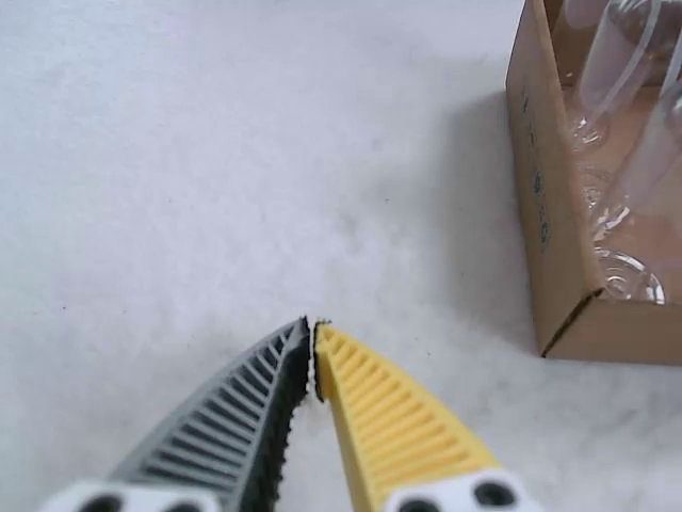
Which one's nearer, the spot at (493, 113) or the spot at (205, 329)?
The spot at (205, 329) sits closer.
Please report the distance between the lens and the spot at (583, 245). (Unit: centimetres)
It's 13.8 cm away.
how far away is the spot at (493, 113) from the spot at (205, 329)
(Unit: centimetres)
17.9 cm
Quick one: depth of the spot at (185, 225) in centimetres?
23.0 cm, roughly.
